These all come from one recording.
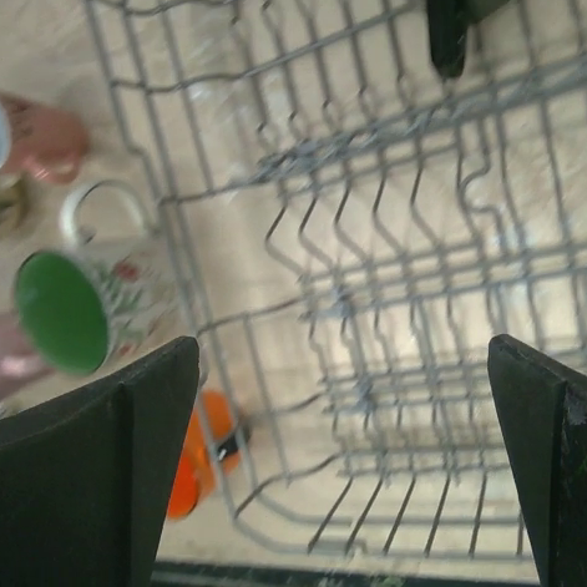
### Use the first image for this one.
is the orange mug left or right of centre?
Left

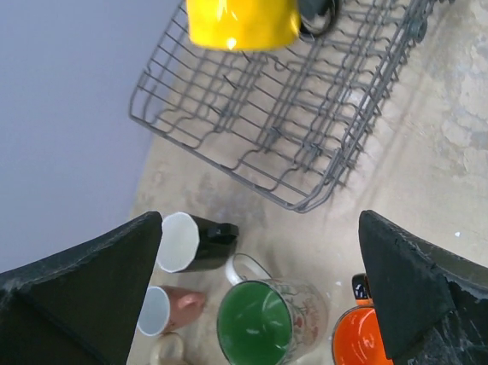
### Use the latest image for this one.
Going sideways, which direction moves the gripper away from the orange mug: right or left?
Left

